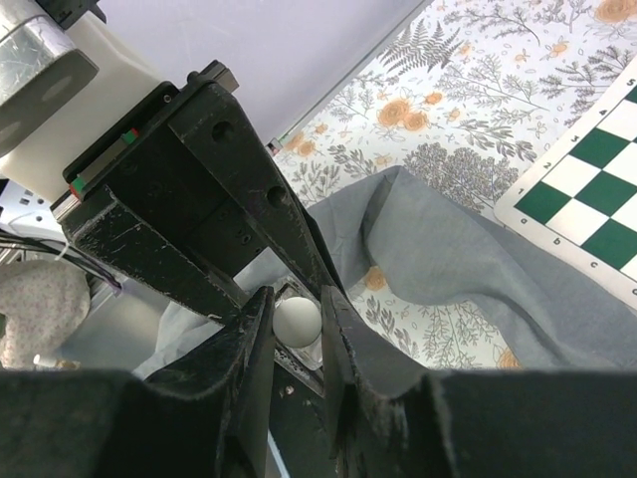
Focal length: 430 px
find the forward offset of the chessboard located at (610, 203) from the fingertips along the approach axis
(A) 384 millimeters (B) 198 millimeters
B
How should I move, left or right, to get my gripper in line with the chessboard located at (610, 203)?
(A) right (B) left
A
